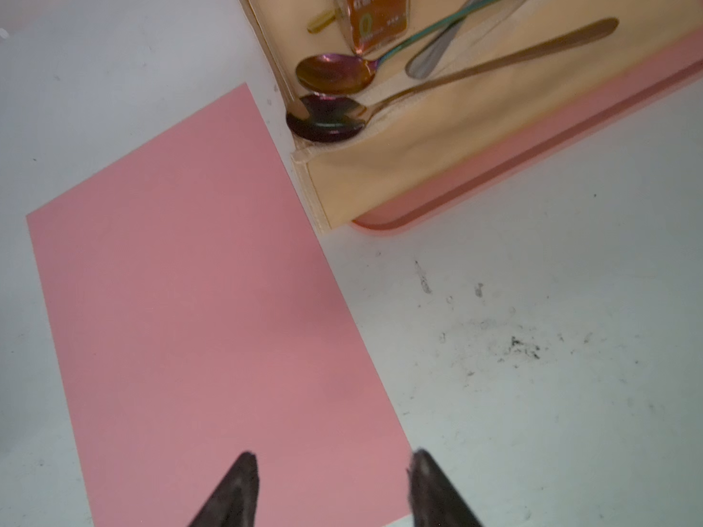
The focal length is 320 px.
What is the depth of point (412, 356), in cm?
19.4
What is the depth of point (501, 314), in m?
0.19
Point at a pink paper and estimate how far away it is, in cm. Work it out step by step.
Position in the image: (215, 360)
Edge pixels: (70, 415), (340, 293)
Size in pixels = √((340 - 70)² + (415 - 293)²) = 296 px
Physical size ≈ 20.8 cm
Depth = focal length · physical size / size in pixels = 320 · 20.8 / 296 = 22.5 cm
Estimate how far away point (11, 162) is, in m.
0.28
